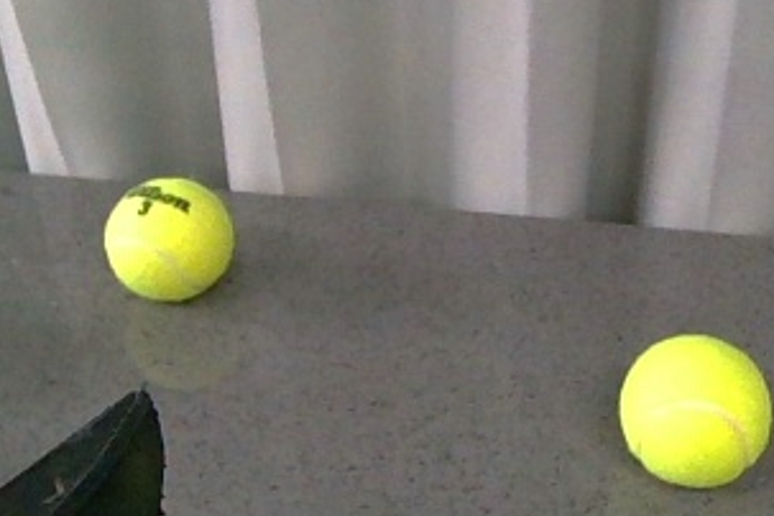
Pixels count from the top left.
**Hey, how wide's the tennis ball @ (698, 415)?**
about 6.5 centimetres

